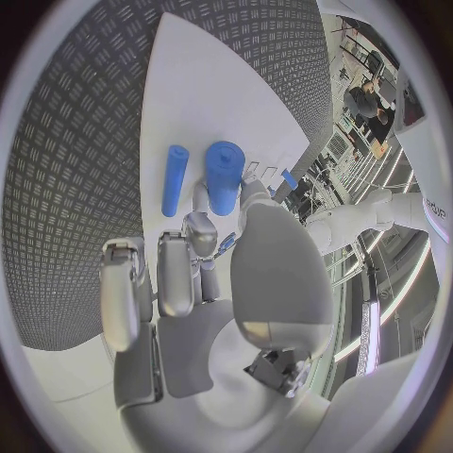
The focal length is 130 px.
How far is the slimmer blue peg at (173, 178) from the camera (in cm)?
9.2
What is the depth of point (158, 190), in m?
0.101
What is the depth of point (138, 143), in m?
0.066
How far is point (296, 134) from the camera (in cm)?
19.4
